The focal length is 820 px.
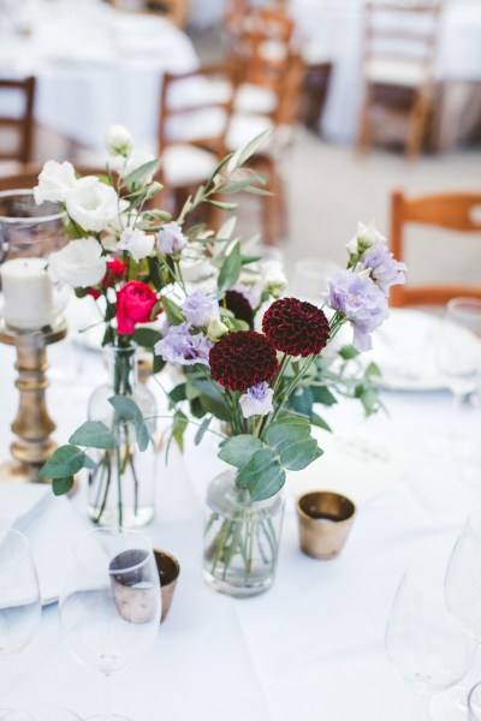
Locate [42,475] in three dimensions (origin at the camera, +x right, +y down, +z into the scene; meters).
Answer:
(-0.21, 0.12, 0.86)

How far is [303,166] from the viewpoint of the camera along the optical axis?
527cm

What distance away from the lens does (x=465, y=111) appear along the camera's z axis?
5.51 meters

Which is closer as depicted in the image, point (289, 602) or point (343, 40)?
point (289, 602)

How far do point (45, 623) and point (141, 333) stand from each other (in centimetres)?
33

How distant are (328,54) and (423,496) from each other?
4902 mm

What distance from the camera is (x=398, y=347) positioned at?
4.96 ft

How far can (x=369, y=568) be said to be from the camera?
1015 millimetres

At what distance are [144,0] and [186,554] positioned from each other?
7.48 meters

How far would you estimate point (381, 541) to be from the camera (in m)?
1.06

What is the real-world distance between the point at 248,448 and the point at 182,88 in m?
2.98

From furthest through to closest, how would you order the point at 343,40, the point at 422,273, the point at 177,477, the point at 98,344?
the point at 343,40
the point at 422,273
the point at 98,344
the point at 177,477

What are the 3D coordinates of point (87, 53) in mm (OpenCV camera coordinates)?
(-621, -1245, 3332)

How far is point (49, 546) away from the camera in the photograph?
37.5 inches

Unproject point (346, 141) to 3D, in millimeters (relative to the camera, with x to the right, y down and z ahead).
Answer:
(752, -1552, 5812)

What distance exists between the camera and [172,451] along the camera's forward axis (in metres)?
1.21

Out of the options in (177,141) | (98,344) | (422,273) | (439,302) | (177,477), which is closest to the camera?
(177,477)

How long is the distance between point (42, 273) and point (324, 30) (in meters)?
4.97

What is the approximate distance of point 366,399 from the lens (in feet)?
3.33

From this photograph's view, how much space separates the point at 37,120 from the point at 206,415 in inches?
107

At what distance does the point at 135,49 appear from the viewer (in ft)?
11.3

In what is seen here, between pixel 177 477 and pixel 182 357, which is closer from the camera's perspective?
pixel 182 357
